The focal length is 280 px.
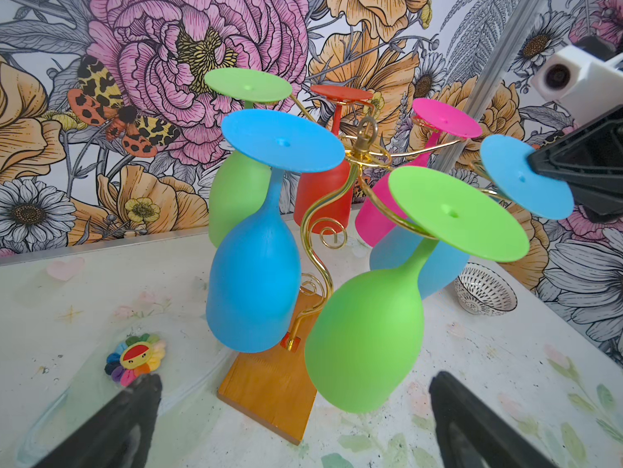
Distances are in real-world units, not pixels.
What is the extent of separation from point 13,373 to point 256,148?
44.1cm

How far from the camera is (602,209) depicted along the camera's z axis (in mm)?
238

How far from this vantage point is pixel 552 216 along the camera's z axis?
0.206 metres

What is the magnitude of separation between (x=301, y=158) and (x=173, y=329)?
381 millimetres

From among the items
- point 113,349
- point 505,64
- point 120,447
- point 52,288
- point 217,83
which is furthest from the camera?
point 505,64

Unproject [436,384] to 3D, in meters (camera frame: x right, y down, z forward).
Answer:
(0.042, 0.047, 0.098)

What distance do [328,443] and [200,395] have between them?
6.98 inches

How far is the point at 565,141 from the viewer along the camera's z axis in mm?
231

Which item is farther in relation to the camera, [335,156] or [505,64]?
[505,64]

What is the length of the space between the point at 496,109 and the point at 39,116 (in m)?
0.979

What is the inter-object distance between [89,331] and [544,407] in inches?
28.26

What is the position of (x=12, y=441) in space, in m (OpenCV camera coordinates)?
(-0.326, 0.212, 0.291)

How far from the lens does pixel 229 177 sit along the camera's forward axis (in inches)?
11.13

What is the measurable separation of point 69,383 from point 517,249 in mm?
482

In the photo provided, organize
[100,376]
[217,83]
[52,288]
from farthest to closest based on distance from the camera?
[52,288] > [100,376] > [217,83]

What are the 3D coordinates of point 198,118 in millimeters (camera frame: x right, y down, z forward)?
(-201, -190, 482)

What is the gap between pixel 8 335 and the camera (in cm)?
35.9

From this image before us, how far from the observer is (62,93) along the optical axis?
373 mm

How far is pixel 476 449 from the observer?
0.079 meters

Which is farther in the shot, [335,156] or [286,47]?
[286,47]

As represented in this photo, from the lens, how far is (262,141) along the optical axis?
0.159 meters

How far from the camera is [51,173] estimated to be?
42.3cm
